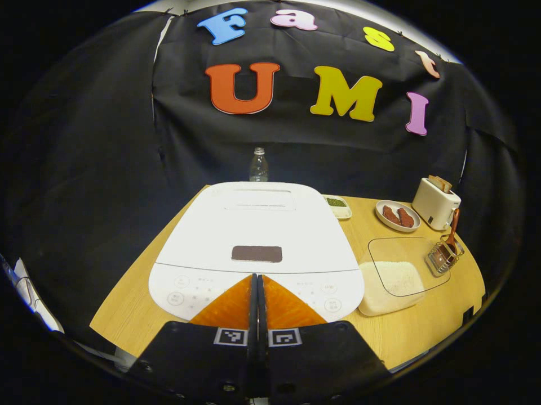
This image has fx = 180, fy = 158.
Query: Depth to point (226,188), please.
Result: approx. 297 mm
Query: Which is nearer in depth, point (292,284) or the white rice cooker @ (256,237)?
Result: point (292,284)
Query: dist point (321,202) to the white rice cooker @ (256,237)?
Result: approx. 124 mm
Query: What's the range from the camera to point (401,220)?
Result: approx. 493 mm
Query: How far is point (322,205) from me, looking through this camera?
Result: approx. 261 mm
Query: What's the depth of point (403,262) in this frame?
Result: approx. 337 mm
Query: Judging from the image, how far is point (253,141) from point (403,262)?
Result: approx. 699 mm
